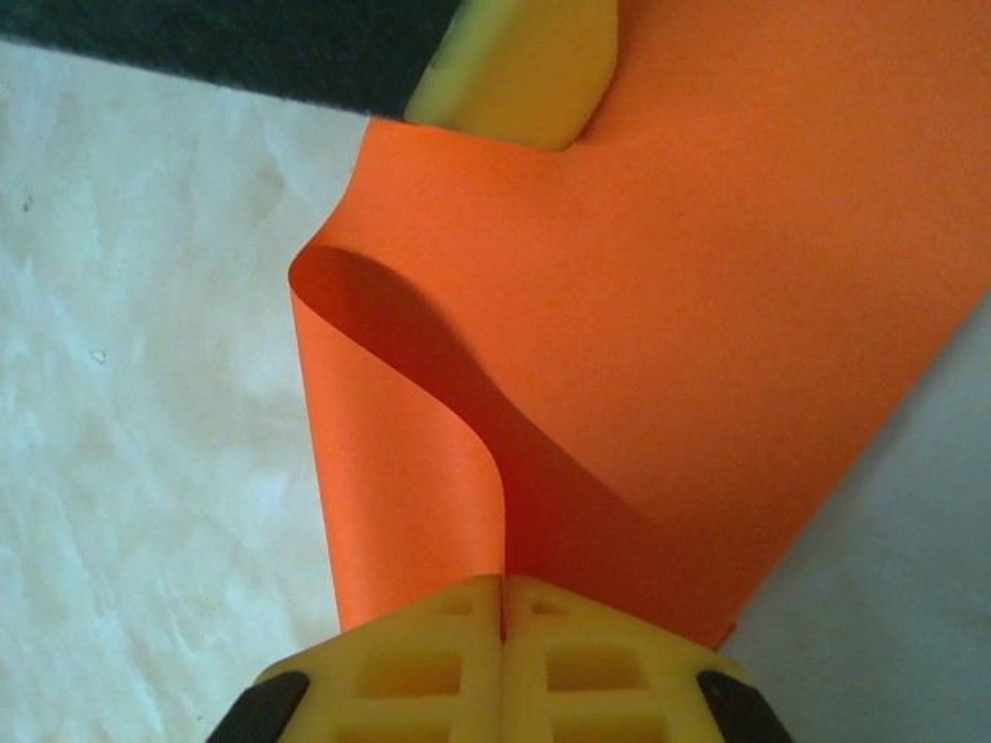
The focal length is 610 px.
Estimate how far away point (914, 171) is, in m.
0.075
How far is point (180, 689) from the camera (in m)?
0.144
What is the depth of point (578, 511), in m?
0.096
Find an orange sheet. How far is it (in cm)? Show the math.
Pixel: (610, 359)
Edge pixels: (298, 322), (957, 322)
Span in the image = 957 - 298 = 659 px
Physical span ≈ 10.4 cm
Depth = focal length * physical span / span in the image = 610 * 10.4 / 659 = 9.6 cm
